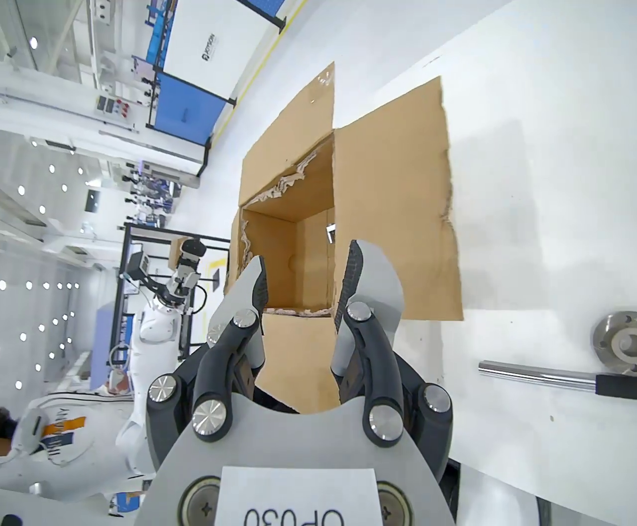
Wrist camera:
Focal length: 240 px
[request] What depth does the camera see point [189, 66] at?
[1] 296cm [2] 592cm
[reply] [1] 296cm
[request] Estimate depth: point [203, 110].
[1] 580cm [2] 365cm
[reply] [2] 365cm
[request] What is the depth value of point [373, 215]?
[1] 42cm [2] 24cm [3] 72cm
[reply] [2] 24cm
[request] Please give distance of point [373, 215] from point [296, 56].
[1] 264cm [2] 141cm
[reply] [1] 264cm
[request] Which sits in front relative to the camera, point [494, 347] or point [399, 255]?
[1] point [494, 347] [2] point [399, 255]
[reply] [2] point [399, 255]
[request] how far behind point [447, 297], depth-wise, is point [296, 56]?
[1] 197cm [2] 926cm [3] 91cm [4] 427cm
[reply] [1] 197cm
